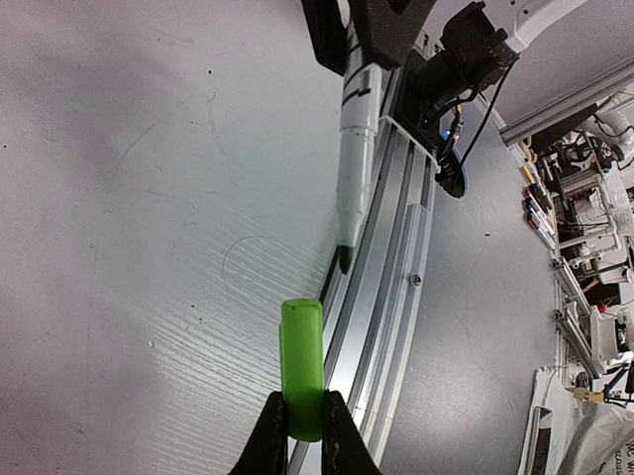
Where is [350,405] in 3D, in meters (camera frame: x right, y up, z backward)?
(0.030, -0.124, -0.218)

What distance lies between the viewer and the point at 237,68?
273 millimetres

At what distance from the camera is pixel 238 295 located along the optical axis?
0.212 m

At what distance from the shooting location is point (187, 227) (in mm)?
207

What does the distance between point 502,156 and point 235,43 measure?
0.527 meters

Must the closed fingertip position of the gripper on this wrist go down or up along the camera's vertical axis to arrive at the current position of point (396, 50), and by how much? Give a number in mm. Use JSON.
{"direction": "up", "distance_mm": 99}

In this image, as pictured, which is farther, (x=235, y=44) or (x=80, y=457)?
(x=235, y=44)

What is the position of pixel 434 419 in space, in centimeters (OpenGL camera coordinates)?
(11.4, -17.0, -25.9)

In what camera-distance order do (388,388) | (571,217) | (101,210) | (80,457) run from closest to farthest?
1. (80,457)
2. (101,210)
3. (388,388)
4. (571,217)

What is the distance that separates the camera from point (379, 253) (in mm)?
282

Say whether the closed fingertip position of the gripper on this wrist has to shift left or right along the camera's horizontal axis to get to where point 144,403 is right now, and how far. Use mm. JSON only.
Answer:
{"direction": "left", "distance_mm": 93}

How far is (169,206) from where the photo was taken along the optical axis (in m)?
0.204

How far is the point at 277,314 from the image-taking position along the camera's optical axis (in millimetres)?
224

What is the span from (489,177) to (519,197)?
131mm

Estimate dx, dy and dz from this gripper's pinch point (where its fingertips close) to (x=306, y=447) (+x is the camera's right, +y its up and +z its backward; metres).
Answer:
(-0.002, -0.090, -0.097)

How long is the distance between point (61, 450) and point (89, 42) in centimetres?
28.0

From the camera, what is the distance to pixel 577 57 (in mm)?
424

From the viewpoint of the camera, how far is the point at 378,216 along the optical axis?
0.975 feet

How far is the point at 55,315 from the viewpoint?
0.145m

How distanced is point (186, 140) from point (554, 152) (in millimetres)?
3752

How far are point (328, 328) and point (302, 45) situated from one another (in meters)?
0.296

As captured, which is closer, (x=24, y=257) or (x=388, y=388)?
(x=24, y=257)

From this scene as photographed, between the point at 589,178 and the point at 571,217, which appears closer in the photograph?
the point at 589,178

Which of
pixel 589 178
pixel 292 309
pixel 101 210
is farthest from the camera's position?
pixel 589 178

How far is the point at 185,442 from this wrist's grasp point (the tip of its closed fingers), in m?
0.122

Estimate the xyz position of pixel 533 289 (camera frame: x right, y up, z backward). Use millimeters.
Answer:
(375, -97, -472)

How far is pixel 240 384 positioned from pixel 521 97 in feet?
2.261
